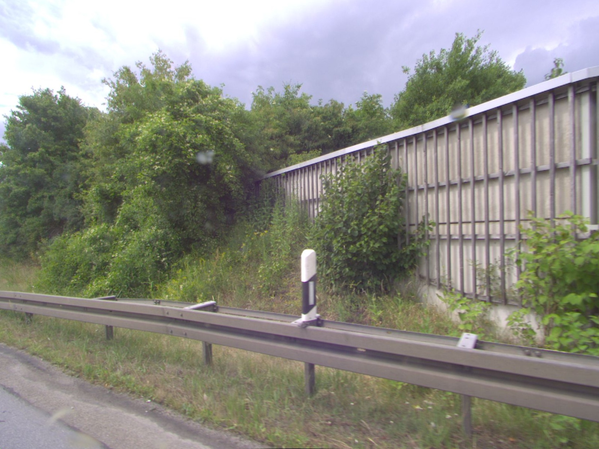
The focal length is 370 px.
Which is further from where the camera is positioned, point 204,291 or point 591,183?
point 204,291

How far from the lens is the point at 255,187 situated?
1173cm

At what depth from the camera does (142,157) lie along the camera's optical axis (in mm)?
9112

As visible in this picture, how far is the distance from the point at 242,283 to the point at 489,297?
16.1 feet

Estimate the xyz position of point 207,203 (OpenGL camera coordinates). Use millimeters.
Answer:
(-2592, 575, -10391)

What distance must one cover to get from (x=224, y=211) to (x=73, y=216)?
9022 millimetres

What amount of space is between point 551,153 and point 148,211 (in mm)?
10939

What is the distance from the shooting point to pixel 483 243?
502 cm

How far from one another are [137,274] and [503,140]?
8.21 m

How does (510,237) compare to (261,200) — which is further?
(261,200)

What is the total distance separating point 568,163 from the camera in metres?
4.13

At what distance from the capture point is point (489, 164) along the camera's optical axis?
4846 mm

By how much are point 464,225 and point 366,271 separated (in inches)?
67.9

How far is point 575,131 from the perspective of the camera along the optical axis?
13.1ft

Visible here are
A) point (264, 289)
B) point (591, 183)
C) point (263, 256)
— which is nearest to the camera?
point (591, 183)

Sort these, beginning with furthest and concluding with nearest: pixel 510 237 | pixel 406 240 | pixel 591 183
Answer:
pixel 406 240, pixel 510 237, pixel 591 183

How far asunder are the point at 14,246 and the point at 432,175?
20282 millimetres

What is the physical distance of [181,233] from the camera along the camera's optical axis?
10.3m

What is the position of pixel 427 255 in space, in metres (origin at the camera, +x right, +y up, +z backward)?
(1.98, -0.46, -5.71)

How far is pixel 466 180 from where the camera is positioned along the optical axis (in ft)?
16.9

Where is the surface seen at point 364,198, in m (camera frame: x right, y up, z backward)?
(1.07, 0.42, -6.12)

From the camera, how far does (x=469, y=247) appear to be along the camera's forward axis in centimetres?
520

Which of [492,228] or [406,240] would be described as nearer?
[492,228]
